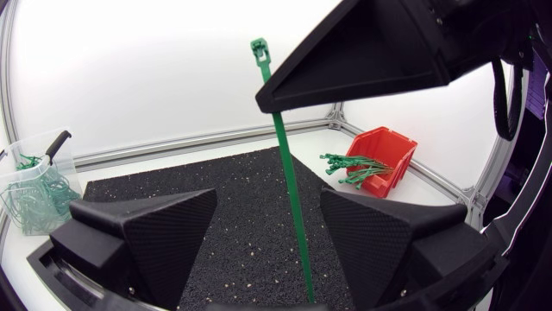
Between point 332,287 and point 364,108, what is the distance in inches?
27.88

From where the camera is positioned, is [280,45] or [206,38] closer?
[206,38]

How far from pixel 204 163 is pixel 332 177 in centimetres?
34.7

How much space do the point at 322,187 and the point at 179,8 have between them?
2.018 feet

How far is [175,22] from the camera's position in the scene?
42.8cm

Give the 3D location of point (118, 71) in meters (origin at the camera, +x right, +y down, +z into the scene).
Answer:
(-0.415, -0.193, 0.402)

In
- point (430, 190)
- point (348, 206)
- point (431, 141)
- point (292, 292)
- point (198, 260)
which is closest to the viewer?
point (348, 206)

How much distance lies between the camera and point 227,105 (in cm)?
62.5

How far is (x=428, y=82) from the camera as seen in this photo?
45 millimetres

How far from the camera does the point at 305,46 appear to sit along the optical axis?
72mm

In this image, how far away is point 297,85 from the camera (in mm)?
82

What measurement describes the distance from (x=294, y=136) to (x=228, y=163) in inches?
12.57

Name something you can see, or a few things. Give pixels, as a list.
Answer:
- green cable tie (287, 173)

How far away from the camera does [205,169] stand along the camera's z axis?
477mm

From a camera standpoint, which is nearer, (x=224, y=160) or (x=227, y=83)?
(x=224, y=160)

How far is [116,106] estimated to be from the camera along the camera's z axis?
1.436 ft

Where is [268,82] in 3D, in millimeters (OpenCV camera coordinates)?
(0, -27, 87)

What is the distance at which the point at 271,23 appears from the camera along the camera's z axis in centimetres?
57.1
